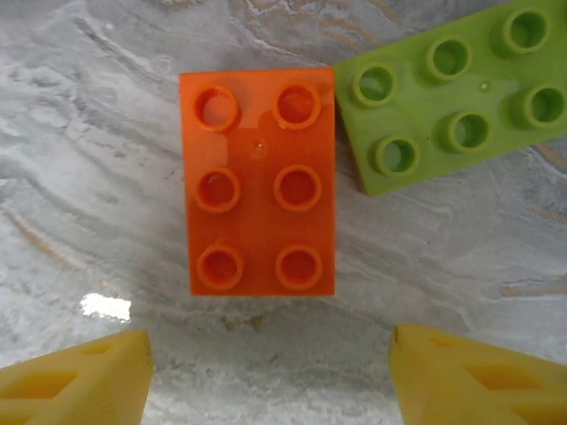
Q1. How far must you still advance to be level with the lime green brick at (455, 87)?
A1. Still 1.4 cm.

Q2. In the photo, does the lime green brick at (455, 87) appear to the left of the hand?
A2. no

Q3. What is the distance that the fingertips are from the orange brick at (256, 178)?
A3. About 4.5 cm from the orange brick at (256, 178).

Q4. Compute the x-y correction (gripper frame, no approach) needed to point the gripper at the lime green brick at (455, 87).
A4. Shift 4.0 cm to the right and 6.1 cm up.

